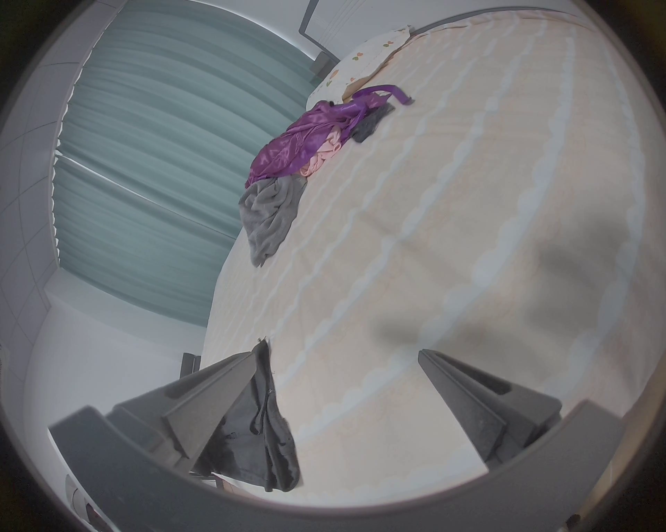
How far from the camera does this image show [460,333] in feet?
0.293

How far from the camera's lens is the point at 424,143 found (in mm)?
163

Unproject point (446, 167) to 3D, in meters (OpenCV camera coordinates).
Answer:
(0.104, -0.090, 0.134)

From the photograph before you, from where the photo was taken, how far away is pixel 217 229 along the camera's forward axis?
150.2 centimetres

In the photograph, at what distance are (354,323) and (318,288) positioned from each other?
0.242ft

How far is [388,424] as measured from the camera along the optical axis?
95 millimetres

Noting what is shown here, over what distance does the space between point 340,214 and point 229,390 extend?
0.225 metres

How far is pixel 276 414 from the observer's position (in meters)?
0.186

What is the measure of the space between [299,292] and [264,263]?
0.220 metres

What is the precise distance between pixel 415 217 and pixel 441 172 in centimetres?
5.1

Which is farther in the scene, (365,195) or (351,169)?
(351,169)

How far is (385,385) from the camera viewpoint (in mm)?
111

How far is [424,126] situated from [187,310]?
285.2cm

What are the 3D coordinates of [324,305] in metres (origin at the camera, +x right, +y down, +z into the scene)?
(-0.009, 0.044, 0.197)

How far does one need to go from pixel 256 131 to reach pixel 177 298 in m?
2.116

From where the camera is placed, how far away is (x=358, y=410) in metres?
0.116

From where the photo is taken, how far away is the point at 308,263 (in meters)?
0.255

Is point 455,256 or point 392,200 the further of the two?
point 392,200

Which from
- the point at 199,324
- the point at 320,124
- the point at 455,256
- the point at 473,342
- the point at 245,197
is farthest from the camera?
the point at 199,324

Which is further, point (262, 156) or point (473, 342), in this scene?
point (262, 156)

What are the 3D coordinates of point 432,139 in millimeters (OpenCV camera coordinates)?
(109, -138, 156)

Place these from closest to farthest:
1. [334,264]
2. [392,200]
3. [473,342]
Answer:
[473,342], [392,200], [334,264]

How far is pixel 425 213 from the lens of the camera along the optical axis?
0.139 m
